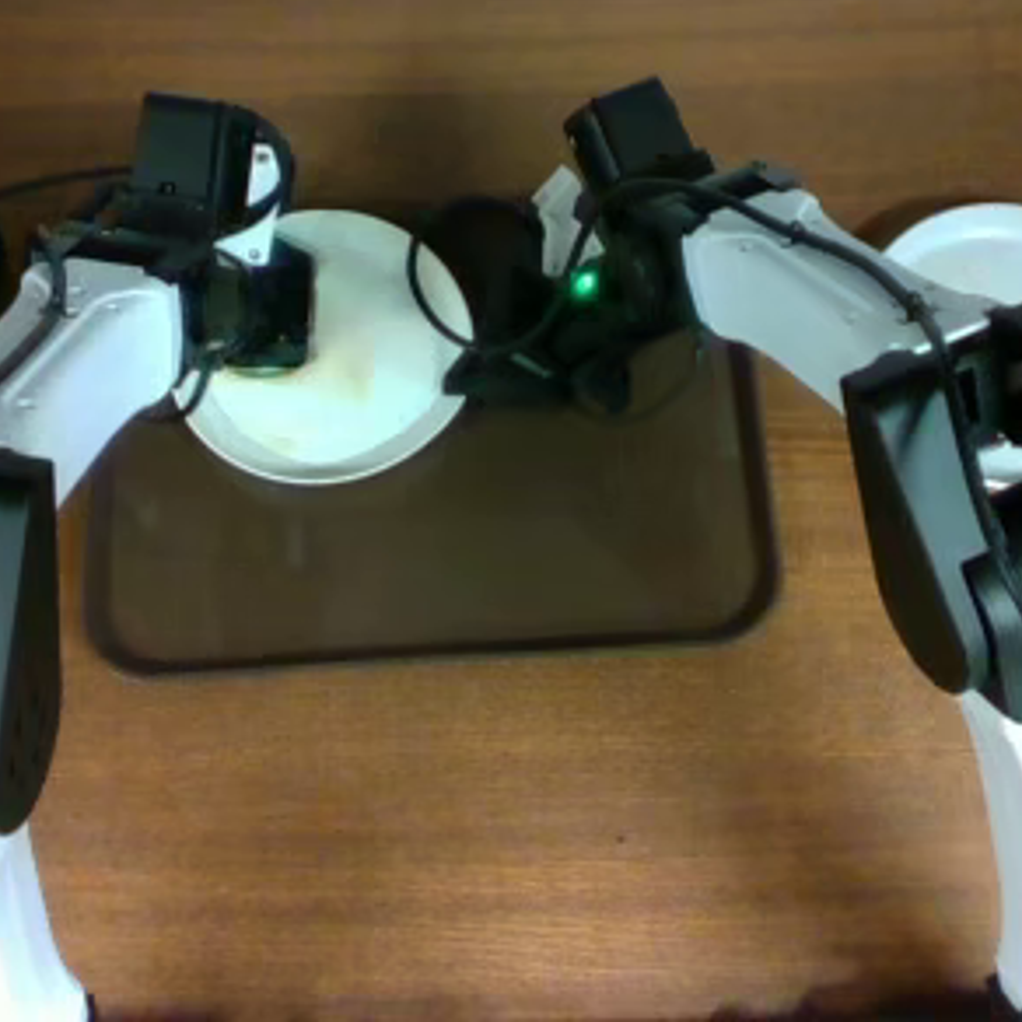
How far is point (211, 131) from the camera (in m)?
0.766
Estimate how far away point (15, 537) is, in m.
0.500
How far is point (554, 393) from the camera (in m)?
0.906
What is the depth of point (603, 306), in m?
0.860
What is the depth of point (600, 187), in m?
0.853
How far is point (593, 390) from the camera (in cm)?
90.0
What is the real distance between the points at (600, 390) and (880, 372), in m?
0.341
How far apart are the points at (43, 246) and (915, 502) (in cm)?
38.2
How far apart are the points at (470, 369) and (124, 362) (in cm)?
33.9
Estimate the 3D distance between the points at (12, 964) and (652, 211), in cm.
43.2
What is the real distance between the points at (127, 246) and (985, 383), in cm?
36.5
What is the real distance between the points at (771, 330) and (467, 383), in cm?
29.0
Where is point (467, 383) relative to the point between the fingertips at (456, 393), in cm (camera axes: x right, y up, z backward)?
0.7, 0.6, 1.2
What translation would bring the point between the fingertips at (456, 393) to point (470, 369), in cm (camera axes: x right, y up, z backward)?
0.9, 1.5, 1.2
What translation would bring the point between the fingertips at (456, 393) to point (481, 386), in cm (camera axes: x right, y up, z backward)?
1.5, 0.4, 3.2
